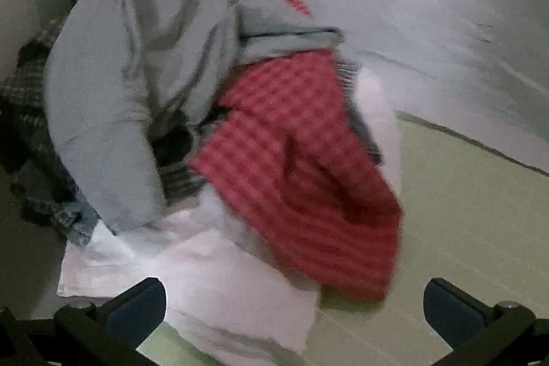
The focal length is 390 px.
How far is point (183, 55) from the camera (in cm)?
35.2
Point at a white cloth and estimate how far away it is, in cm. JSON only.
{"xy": [243, 310], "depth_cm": 30.0}
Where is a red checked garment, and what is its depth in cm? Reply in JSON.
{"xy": [284, 158], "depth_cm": 32.6}
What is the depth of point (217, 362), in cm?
29.3
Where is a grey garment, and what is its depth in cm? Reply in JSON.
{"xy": [147, 47], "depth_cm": 33.5}
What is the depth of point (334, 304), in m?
0.337
